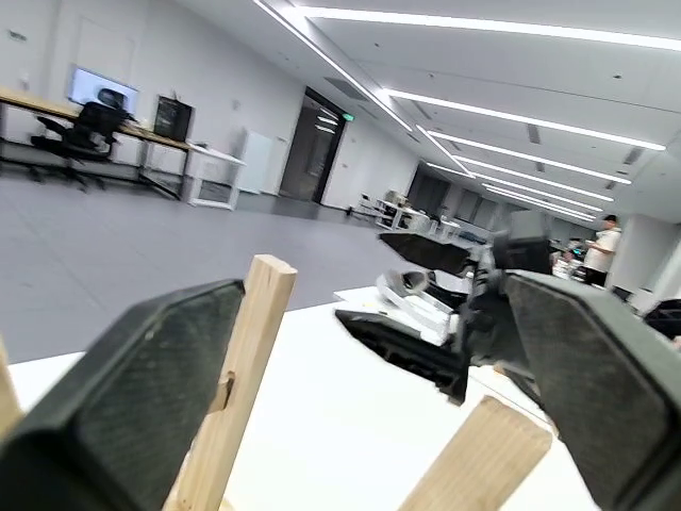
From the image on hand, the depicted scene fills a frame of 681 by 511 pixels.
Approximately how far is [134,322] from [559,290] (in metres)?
0.089

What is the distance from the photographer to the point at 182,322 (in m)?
0.068

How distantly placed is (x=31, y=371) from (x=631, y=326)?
502 mm

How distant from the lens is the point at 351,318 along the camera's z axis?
186mm

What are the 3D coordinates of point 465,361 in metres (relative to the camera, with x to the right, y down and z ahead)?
(0.064, 0.054, 0.196)

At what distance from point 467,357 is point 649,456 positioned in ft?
0.499

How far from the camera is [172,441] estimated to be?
0.210ft

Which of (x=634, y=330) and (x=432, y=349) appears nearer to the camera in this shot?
(x=634, y=330)

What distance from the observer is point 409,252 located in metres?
0.260

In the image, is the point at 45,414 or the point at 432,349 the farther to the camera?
the point at 432,349

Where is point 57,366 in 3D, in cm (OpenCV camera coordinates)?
(-33.9, 10.6, 36.0)

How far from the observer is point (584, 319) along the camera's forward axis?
2.51 inches

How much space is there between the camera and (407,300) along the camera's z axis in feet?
3.060

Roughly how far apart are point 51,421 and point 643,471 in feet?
0.287

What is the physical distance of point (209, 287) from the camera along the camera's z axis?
8.2 centimetres

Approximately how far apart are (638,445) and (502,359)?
0.159 metres

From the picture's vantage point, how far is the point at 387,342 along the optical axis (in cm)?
18.7

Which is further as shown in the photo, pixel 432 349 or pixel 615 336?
pixel 432 349

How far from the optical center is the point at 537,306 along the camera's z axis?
81 mm

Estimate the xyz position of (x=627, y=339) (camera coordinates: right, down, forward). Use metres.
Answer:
(0.047, 0.012, 0.057)

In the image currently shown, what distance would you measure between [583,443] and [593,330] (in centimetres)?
2.4
